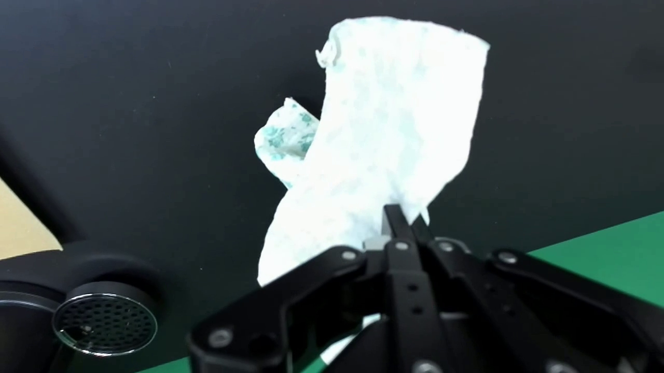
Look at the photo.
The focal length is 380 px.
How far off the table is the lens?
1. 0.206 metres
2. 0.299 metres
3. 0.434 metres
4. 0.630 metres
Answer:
2. 0.299 metres
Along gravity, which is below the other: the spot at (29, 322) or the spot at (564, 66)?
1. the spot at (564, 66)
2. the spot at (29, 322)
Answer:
1. the spot at (564, 66)
